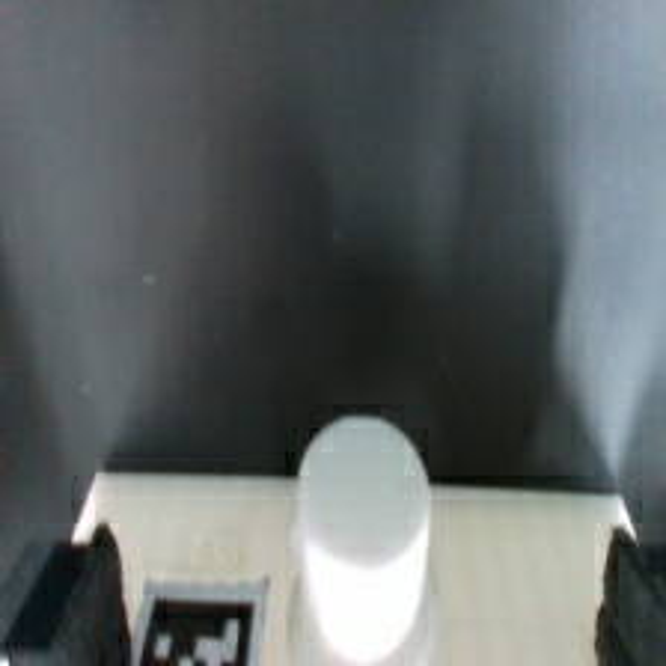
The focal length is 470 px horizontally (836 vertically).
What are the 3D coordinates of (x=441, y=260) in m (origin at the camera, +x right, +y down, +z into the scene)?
(0.021, -0.008, 0.093)

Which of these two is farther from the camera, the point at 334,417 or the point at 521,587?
the point at 334,417

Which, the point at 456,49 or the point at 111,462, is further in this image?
the point at 111,462

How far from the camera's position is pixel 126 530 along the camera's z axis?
8.6cm

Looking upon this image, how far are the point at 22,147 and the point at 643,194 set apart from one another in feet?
0.382

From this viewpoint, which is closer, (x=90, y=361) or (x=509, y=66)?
(x=509, y=66)

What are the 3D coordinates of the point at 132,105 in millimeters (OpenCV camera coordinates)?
(-37, -23, 86)

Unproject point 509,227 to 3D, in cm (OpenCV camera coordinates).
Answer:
(3.3, -1.1, 9.0)

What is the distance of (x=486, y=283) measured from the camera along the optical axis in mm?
94

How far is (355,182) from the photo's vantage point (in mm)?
89

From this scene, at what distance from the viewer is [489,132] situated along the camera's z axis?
0.279 feet

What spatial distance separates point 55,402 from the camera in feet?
0.347

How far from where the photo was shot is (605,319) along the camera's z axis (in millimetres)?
96

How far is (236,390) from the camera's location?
0.103m

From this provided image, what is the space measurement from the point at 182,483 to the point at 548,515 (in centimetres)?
8.2

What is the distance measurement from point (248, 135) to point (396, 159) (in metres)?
0.028

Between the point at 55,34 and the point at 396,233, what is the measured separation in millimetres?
64

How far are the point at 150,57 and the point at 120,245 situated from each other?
2.3 centimetres

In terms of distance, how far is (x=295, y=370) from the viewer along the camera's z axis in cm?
10.1

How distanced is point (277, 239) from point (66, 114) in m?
0.040

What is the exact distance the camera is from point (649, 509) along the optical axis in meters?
0.110
